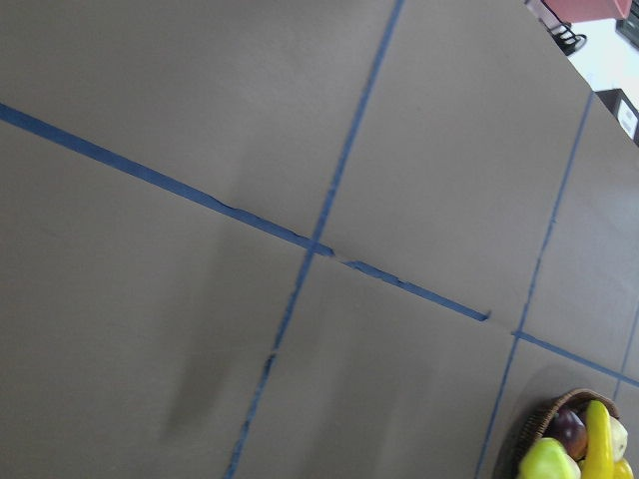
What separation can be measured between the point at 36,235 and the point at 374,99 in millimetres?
325

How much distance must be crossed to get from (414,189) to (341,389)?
0.758 feet

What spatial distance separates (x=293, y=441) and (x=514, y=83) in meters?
0.513

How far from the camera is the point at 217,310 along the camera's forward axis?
1.291ft

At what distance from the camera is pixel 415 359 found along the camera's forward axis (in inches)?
21.55

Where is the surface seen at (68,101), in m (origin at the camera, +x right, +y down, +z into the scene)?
(-0.171, -0.096, 0.314)

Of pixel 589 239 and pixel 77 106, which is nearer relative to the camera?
pixel 77 106

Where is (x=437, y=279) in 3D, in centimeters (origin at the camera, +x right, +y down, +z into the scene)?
(14.1, 4.5, 55.6)

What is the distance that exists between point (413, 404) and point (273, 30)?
1.422ft

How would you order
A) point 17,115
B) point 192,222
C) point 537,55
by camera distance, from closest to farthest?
1. point 17,115
2. point 192,222
3. point 537,55

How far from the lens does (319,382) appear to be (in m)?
0.466

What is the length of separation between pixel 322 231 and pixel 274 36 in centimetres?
17.9

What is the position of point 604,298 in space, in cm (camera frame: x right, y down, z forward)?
(50.6, 10.1, 82.4)

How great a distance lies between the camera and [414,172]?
1.689 ft

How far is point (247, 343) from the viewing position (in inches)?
16.28

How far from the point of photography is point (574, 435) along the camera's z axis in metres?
0.678

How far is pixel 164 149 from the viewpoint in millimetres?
355

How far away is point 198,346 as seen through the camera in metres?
0.387

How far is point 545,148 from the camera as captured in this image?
66.4 cm

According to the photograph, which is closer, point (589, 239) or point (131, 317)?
point (131, 317)

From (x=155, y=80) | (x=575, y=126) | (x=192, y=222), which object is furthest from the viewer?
(x=575, y=126)

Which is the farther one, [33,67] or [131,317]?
[131,317]

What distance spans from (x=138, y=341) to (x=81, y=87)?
0.189m
